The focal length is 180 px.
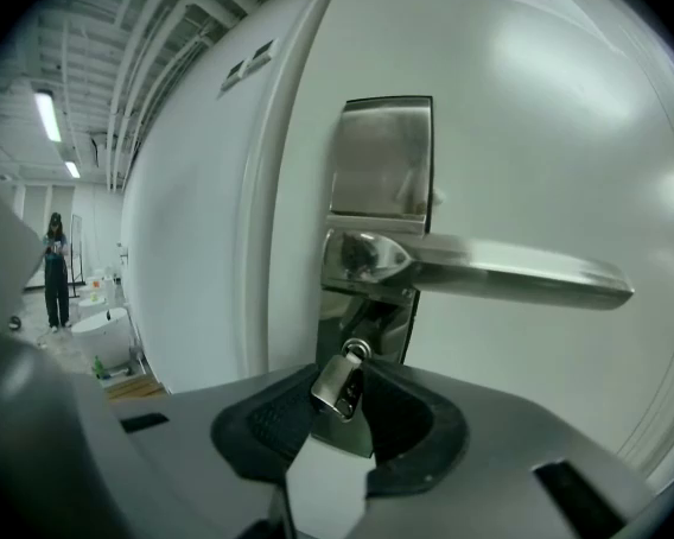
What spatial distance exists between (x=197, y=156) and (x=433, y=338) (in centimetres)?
62.9

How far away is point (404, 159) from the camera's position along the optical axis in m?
0.106

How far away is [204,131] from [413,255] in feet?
2.046

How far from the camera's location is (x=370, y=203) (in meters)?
0.116

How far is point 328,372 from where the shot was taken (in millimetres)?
99

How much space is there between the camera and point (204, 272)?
1.081 feet

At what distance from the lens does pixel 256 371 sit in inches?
9.36

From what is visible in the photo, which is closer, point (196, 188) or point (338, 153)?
point (338, 153)

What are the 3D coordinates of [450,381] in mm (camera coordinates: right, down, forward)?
(53, 52, 67)

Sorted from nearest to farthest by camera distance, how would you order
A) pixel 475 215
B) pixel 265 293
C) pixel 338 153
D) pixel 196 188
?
pixel 475 215
pixel 338 153
pixel 265 293
pixel 196 188

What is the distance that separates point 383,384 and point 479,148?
16.6 centimetres

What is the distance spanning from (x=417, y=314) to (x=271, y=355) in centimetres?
14.5

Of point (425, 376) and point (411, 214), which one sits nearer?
point (425, 376)

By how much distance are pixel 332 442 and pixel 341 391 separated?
0.121m

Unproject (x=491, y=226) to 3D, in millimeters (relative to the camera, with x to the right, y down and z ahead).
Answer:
(104, -30, 98)

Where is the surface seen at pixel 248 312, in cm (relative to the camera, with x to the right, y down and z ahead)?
(-12.6, 6.1, 23.7)

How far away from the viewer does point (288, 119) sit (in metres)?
0.196

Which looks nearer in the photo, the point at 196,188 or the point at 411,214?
the point at 411,214

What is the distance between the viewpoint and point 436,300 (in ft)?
0.376

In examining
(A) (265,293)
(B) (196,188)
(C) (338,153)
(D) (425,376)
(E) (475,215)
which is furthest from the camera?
(B) (196,188)

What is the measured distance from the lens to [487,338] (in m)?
0.102

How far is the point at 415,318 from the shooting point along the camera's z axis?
0.119 m

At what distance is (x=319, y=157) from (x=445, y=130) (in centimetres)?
9.9
